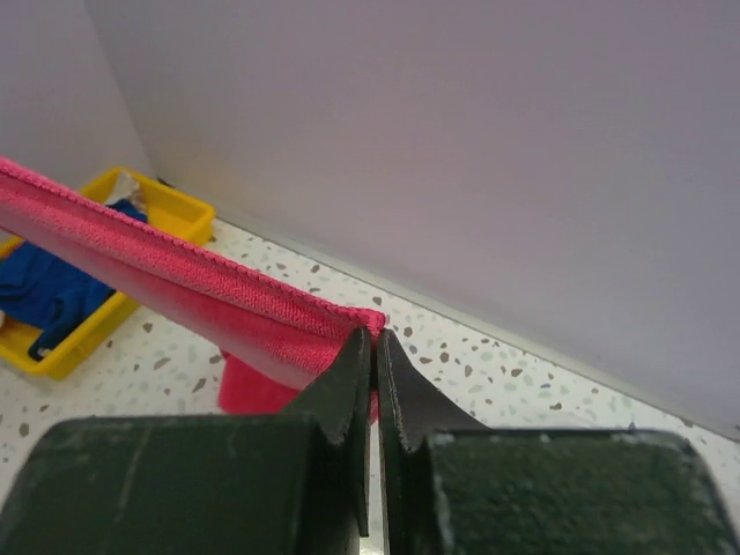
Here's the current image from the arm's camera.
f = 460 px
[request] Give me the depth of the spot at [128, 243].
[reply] 16.4 cm
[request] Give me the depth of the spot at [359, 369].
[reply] 10.5 cm
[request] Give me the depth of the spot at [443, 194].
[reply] 62.0 cm
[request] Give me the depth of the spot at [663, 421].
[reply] 65.5 cm
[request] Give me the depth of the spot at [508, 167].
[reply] 54.5 cm
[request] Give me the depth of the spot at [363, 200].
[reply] 70.1 cm
